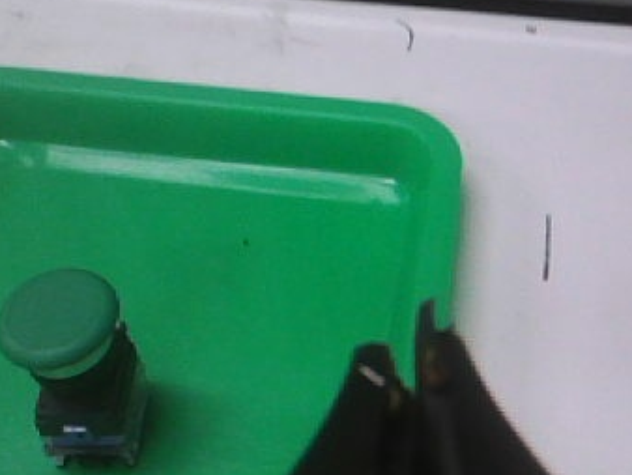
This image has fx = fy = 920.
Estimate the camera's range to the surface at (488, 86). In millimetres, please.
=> That's 474 millimetres.
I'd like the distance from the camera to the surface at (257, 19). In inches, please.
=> Around 20.3 inches.
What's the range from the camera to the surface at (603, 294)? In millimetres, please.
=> It's about 389 millimetres away.
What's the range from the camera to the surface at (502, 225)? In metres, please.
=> I'd estimate 0.415 metres.
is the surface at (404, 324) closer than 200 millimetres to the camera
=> No
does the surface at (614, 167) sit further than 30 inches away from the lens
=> No
